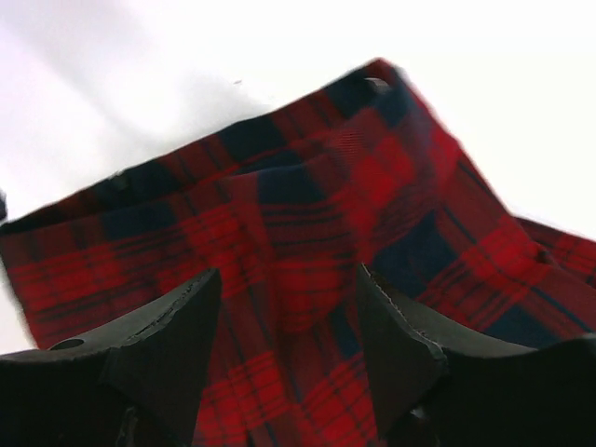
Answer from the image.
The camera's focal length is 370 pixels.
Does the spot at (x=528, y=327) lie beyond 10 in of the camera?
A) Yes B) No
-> B
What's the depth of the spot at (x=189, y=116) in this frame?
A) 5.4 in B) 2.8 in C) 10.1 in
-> C
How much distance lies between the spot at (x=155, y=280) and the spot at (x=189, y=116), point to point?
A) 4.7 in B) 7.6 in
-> A
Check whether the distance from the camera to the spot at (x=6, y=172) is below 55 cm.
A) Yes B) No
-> A
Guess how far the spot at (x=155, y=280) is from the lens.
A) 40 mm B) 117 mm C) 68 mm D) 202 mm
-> D
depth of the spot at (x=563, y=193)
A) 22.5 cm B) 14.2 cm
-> A
